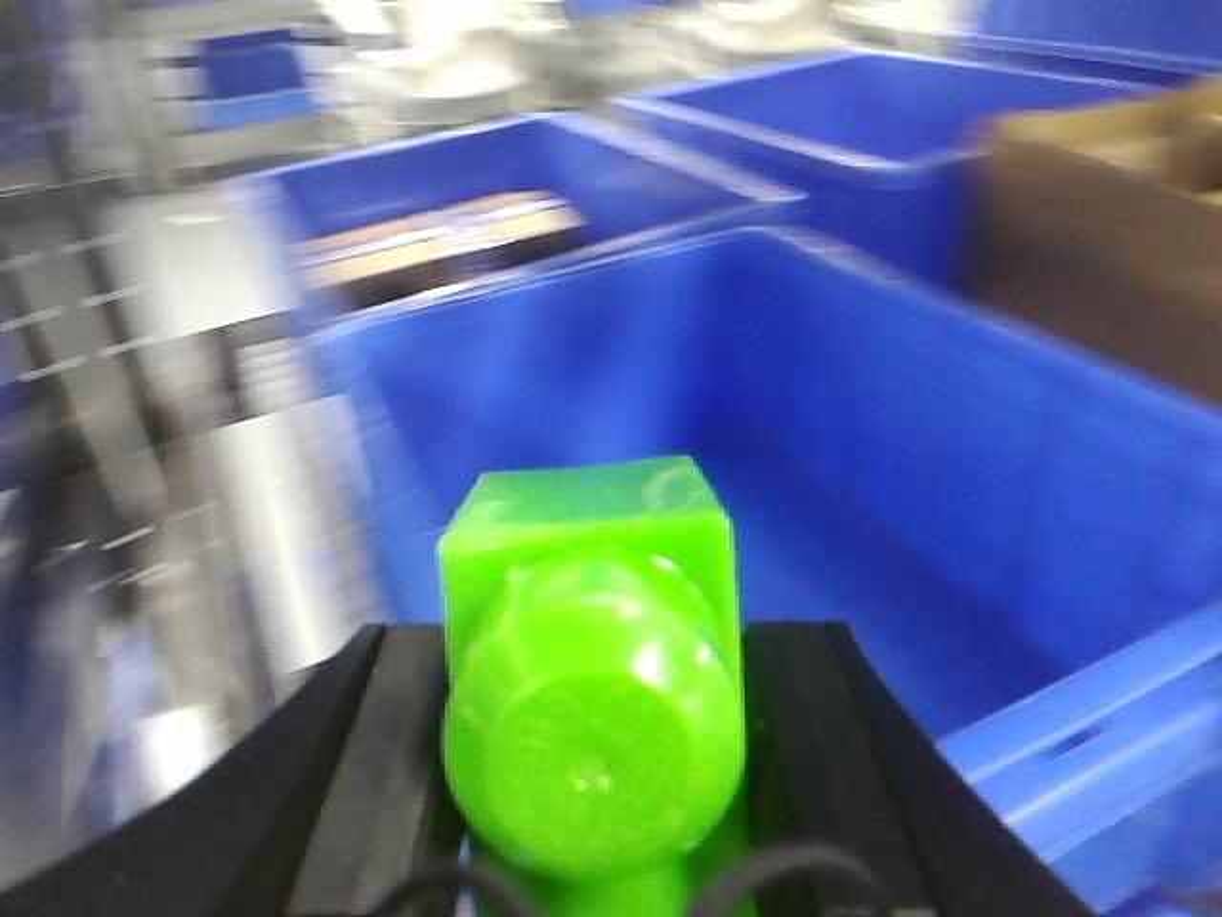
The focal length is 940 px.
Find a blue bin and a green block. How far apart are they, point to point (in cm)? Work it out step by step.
Blue bin: pixel (858, 438), depth ≈ 59.0 cm
Green block: pixel (589, 553), depth ≈ 10.0 cm
Offset across the image ≈ 16.8 cm
Depth offset = 59.0 − 10.0 = 49.0 cm
Straight-line distance = √(offset across the image² + depth offset²) = √(16.8² + 49.0²) = 51.8 cm
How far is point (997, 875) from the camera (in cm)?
6.9
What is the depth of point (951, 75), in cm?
101.5
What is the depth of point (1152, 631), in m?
0.42
